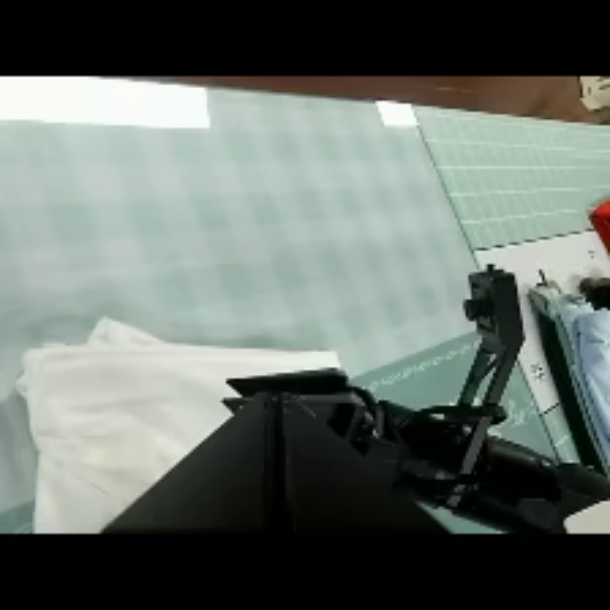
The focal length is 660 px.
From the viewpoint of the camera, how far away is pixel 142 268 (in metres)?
0.595

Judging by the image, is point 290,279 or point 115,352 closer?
point 115,352

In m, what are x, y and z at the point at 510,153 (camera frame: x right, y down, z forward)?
(0.408, -0.291, 1.178)

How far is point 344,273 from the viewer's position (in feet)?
2.536

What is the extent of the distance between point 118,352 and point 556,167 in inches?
41.63

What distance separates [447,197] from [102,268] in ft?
1.965

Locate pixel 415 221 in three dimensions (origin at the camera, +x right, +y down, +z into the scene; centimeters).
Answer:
(18.2, -13.0, 90.9)

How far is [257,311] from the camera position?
26.24 inches

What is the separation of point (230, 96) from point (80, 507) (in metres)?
0.482

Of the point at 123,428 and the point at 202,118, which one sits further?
the point at 202,118

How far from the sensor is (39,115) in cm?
57.8

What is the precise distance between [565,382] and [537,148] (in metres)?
0.493

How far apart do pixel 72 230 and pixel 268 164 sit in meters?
0.270

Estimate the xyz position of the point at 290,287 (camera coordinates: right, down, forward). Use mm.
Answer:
(6, -30, 709)

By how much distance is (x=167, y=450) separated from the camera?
1.807ft

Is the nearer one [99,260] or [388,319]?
[99,260]

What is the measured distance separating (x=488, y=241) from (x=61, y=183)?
683mm

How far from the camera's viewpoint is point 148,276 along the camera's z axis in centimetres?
59.5

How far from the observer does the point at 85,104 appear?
0.614 metres

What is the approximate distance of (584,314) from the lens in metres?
1.008

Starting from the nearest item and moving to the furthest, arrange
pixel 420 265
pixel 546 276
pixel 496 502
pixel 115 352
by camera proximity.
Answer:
pixel 496 502 → pixel 115 352 → pixel 420 265 → pixel 546 276

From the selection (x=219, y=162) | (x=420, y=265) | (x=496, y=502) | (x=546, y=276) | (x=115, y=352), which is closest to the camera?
(x=496, y=502)

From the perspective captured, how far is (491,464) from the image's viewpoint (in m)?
0.454
